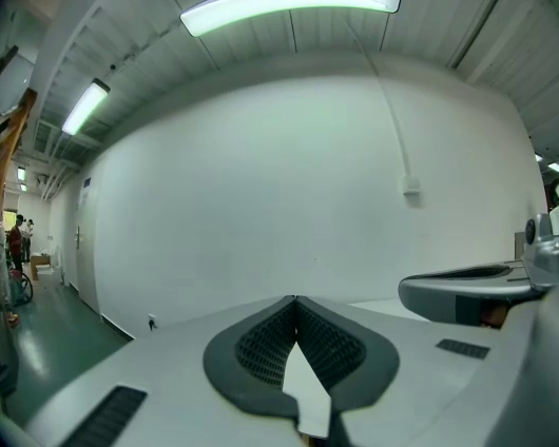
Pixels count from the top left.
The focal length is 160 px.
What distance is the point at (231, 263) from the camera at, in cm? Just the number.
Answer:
88.1
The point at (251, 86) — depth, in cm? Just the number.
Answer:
97.8
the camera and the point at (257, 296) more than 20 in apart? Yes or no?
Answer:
yes
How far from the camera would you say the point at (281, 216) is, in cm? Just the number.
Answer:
83.8
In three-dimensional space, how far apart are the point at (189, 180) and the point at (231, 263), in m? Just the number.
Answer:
0.634
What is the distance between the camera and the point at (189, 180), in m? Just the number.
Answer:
1.012
